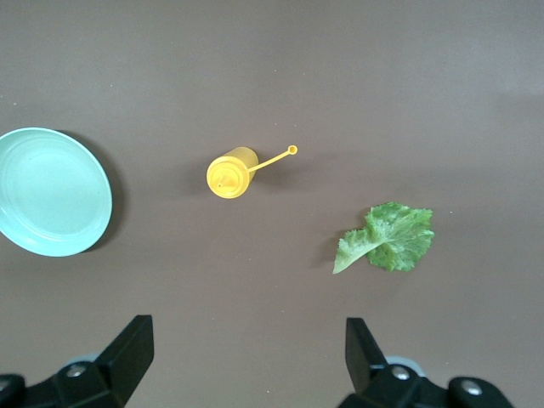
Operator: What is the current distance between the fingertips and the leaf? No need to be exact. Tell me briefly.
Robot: The leaf is located 39 centimeters from the end effector's fingertips.
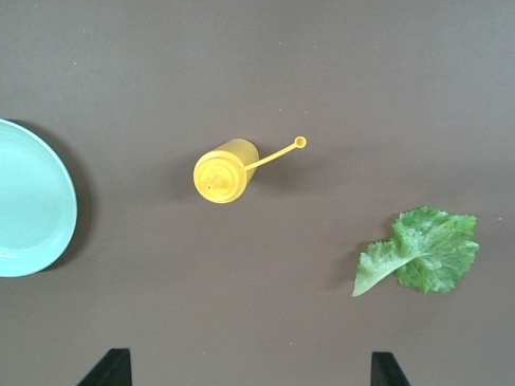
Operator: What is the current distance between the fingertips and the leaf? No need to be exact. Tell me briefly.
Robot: The leaf is located 39 centimeters from the end effector's fingertips.
